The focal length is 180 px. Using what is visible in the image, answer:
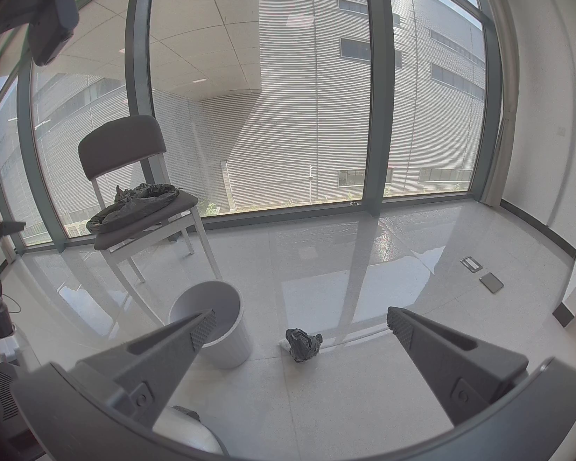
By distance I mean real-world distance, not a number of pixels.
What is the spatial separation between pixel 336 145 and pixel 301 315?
3.422 ft

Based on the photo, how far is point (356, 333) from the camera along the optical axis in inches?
22.94

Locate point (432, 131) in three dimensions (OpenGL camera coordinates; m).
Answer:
(1.184, 0.811, -1.103)

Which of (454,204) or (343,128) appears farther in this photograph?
(454,204)

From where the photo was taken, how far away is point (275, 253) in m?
0.996

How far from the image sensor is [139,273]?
802 mm

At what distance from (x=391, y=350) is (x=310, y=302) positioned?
0.361 meters

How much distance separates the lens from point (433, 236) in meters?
0.988

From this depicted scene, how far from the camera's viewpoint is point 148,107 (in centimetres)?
81.0

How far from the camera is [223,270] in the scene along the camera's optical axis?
2.984ft

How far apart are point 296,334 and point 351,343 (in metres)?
0.235

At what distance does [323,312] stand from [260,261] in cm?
42.9

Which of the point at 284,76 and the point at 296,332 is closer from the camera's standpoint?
the point at 296,332

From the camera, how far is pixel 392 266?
32.67 inches

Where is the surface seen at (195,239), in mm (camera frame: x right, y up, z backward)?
(-619, -64, -1153)

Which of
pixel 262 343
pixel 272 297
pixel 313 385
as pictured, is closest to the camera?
pixel 313 385

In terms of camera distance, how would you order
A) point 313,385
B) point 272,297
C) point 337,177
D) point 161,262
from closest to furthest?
point 313,385 → point 272,297 → point 161,262 → point 337,177

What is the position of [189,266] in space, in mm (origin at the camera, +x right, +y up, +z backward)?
(-544, -203, -934)

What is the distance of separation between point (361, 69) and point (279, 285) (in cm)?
138.3

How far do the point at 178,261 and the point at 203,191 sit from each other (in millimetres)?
491

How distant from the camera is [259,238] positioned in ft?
3.688

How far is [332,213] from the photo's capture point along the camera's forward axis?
129.0cm

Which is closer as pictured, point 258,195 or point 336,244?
point 336,244
